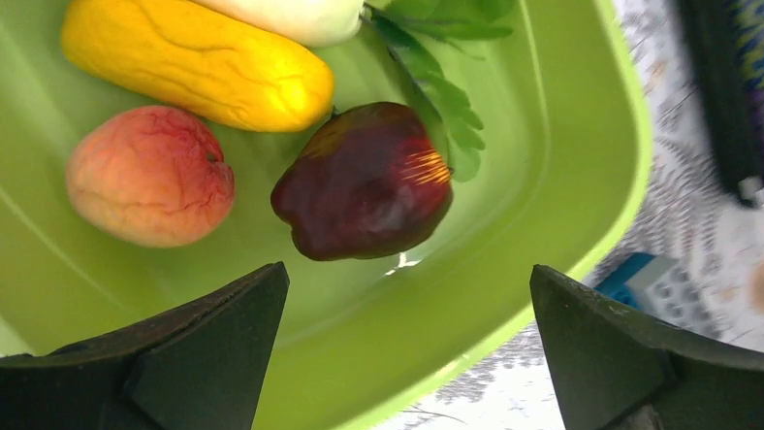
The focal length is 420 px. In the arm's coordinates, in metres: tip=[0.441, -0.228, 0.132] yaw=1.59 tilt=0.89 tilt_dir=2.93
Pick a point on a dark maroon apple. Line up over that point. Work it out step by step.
Dark maroon apple: pixel (361, 193)
Going straight down, the gripper lands at: (380, 260)
Offset right in the picture ≈ -0.011 m
Offset up in the picture ≈ 0.030 m
Picture right, in the arm's axes = (cos(yaw), sin(yaw)) = (cos(1.59), sin(1.59)) = (-0.019, 1.000)
Picture up, in the arm's axes = (-sin(yaw), cos(yaw)) = (-1.000, -0.019)
Move = offset right * picture right + offset up * picture up = -0.011 * (-0.019, 1.000) + 0.030 * (-1.000, -0.019) = (-0.030, -0.012) m
New position = tip + move = (0.441, -0.228) + (-0.030, -0.012) = (0.411, -0.240) m
Distance to move = sqrt((-0.030)^2 + (-0.012)^2) = 0.032 m
Lined up before the move (within 0.02 m)? 0.032 >= 0.02, so no
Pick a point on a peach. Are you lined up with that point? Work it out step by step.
Peach: pixel (149, 178)
Going straight down, the gripper lands at: (380, 260)
Offset right in the picture ≈ -0.095 m
Offset up in the picture ≈ 0.036 m
Picture right, in the arm's axes = (cos(yaw), sin(yaw)) = (cos(1.59), sin(1.59)) = (-0.019, 1.000)
Picture up, in the arm's axes = (-sin(yaw), cos(yaw)) = (-1.000, -0.019)
Move = offset right * picture right + offset up * picture up = -0.095 * (-0.019, 1.000) + 0.036 * (-1.000, -0.019) = (-0.034, -0.096) m
New position = tip + move = (0.441, -0.228) + (-0.034, -0.096) = (0.407, -0.324) m
Distance to move = sqrt((-0.034)^2 + (-0.096)^2) = 0.102 m
Lined up (within 0.02 m)? 0.102 >= 0.02, so no
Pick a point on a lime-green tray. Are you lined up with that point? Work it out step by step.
Lime-green tray: pixel (395, 319)
Going straight down, the gripper lands at: (380, 260)
Offset right in the picture ≈ 0.014 m
Offset up in the picture ≈ -0.035 m
Picture right, in the arm's axes = (cos(yaw), sin(yaw)) = (cos(1.59), sin(1.59)) = (-0.019, 1.000)
Picture up, in the arm's axes = (-sin(yaw), cos(yaw)) = (-1.000, -0.019)
Move = offset right * picture right + offset up * picture up = 0.014 * (-0.019, 1.000) + (-0.035) * (-1.000, -0.019) = (0.035, 0.015) m
New position = tip + move = (0.441, -0.228) + (0.035, 0.015) = (0.476, -0.213) m
Distance to move = sqrt(0.035^2 + 0.015^2) = 0.038 m
Lined up (within 0.02 m)? 0.038 >= 0.02, so no
